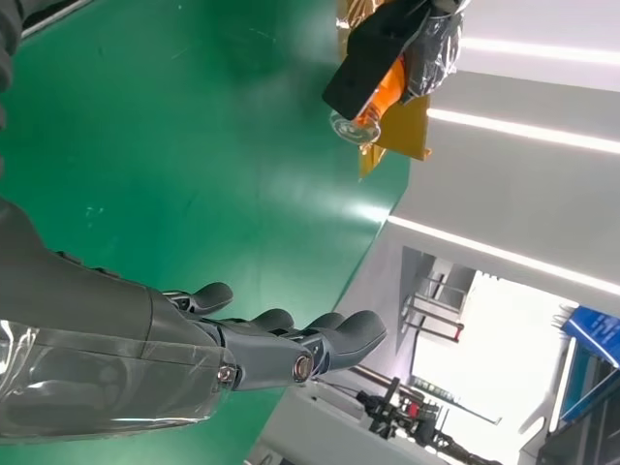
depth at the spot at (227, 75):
40.7 centimetres
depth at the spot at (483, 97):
116.9 centimetres
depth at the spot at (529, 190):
127.2 centimetres
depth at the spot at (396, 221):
156.7 centimetres
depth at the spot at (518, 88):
111.2 centimetres
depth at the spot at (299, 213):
64.9 centimetres
